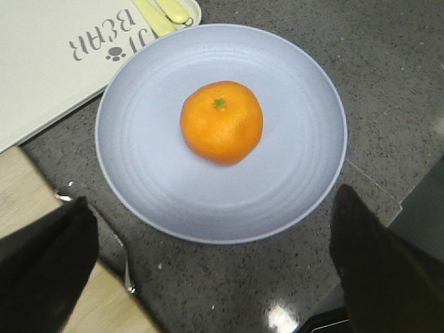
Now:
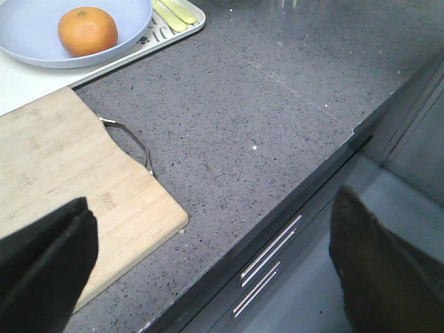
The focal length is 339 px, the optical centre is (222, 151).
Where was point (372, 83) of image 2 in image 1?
[430, 122]
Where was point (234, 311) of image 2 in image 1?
hidden
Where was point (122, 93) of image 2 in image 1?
[91, 146]
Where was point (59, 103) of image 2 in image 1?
[3, 177]
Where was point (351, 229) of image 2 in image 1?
on the gripper
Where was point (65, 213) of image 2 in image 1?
on the gripper
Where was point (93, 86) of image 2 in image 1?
[51, 135]
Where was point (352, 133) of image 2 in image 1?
[400, 209]
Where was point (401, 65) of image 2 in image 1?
out of view
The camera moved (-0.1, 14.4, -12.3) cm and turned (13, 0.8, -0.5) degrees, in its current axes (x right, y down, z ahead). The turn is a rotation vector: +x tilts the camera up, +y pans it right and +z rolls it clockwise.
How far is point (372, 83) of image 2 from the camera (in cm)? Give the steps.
Same point in image 1: (430, 122)
Lens distortion: small
Without the rotation = (430, 122) rotated by (-13, -0.8, 0.5) degrees = (425, 201)
Shift in y = 201 - 83 = 118 px
Pixels from centre = 201 - 151 = 50 px
Depth = (focal length × move down - pixels from centre × move ahead) / shift = (339 × 14.4 - 50 × (-12.3)) / 118 = (4881.6 - (-615)) / 118 = 5496.6 / 118 = 46.6 cm
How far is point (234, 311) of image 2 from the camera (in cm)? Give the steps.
Same point in image 1: hidden, so can't triangulate
Depth by eye ≈ 70.5 cm
